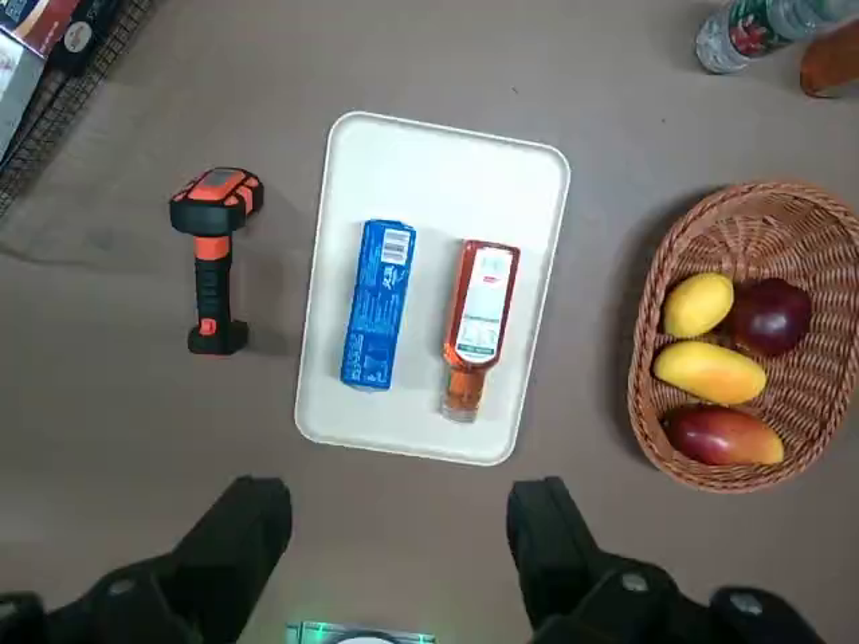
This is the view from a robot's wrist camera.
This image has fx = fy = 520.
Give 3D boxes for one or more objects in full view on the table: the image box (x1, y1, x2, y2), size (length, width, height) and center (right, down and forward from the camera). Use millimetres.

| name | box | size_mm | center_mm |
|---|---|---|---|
| orange black power drill | [170, 168, 264, 356] | [182, 58, 113] | [-208, -63, 526] |

